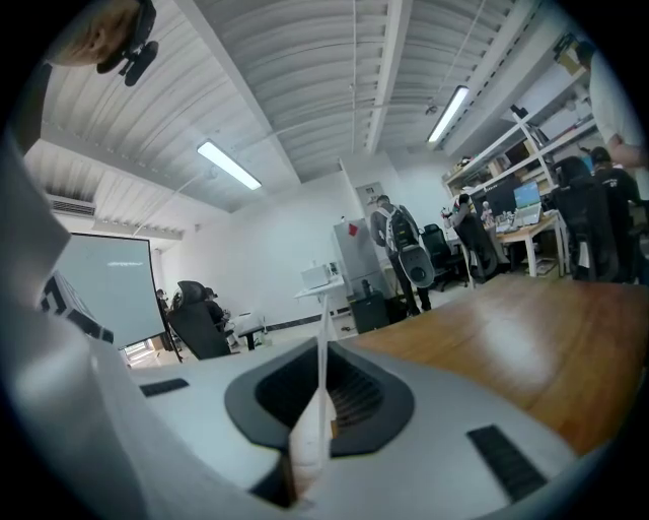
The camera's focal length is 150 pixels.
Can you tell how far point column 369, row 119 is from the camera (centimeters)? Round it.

~188 centimeters

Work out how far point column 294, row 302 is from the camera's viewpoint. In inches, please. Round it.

~113 inches

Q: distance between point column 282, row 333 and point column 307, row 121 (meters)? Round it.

~3.39 meters

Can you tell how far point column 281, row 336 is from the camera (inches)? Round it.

~102 inches

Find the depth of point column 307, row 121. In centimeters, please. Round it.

~149 centimeters

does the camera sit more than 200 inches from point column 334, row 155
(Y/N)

N

